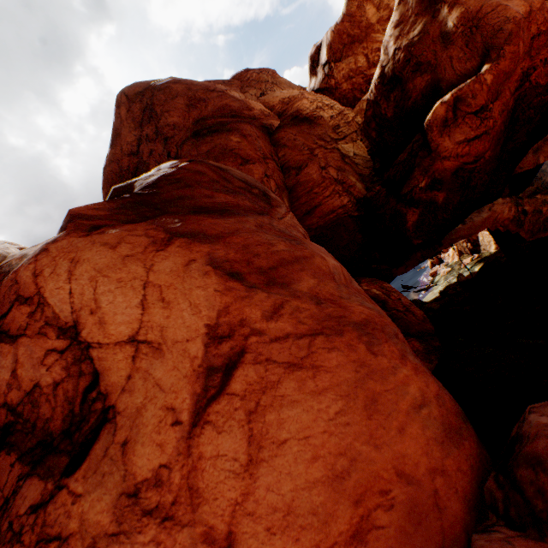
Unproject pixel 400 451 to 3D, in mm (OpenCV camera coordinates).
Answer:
(2870, 4038, 6227)

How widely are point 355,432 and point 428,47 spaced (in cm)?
1926

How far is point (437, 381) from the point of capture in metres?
8.60

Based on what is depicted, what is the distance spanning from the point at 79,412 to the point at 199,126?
20.2 m

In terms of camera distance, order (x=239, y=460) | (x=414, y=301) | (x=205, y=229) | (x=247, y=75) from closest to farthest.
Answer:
1. (x=239, y=460)
2. (x=205, y=229)
3. (x=414, y=301)
4. (x=247, y=75)

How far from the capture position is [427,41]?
14828mm

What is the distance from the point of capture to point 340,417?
624cm

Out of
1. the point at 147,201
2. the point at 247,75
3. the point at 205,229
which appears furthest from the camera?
the point at 247,75

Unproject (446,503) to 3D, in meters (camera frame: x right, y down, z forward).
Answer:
(3.70, 4.92, 5.88)

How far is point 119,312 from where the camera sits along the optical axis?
723cm

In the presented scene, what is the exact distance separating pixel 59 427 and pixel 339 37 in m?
37.1

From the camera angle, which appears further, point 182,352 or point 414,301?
point 414,301

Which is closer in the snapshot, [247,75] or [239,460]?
[239,460]

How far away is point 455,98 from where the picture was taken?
44.4 ft

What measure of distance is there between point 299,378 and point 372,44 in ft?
112

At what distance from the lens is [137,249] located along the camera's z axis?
26.6 ft

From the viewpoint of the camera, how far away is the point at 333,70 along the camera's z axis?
30.2 metres

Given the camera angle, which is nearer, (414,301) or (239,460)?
(239,460)

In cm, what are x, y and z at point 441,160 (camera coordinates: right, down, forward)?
(889, -603, 1455)

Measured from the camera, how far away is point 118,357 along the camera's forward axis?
22.6ft

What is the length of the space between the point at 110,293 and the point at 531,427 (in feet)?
37.2

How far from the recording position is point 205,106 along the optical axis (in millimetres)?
21781

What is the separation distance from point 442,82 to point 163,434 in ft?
65.6
